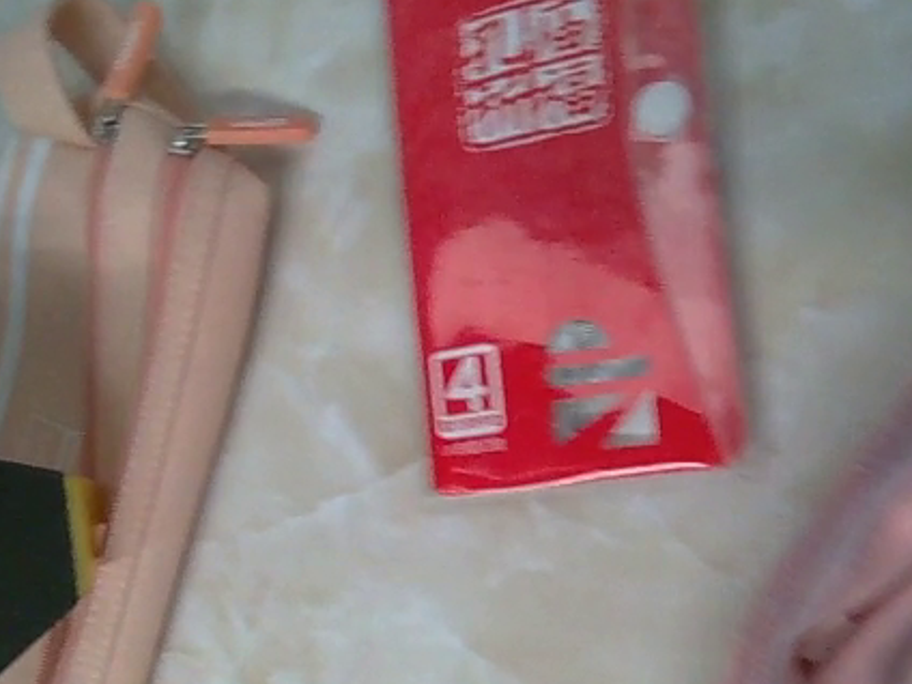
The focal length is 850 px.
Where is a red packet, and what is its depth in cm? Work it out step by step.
Pixel: (568, 248)
Edge pixels: (409, 222), (715, 190)
Size in the image = √((715 − 409)² + (222 − 190)²) = 308 px
True size ≈ 7.5 cm
Depth = focal length × true size ÷ size in the image = 850 × 7.5 ÷ 308 = 20.7 cm
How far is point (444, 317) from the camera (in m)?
0.215
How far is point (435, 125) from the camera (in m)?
0.216
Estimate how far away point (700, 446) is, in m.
0.193
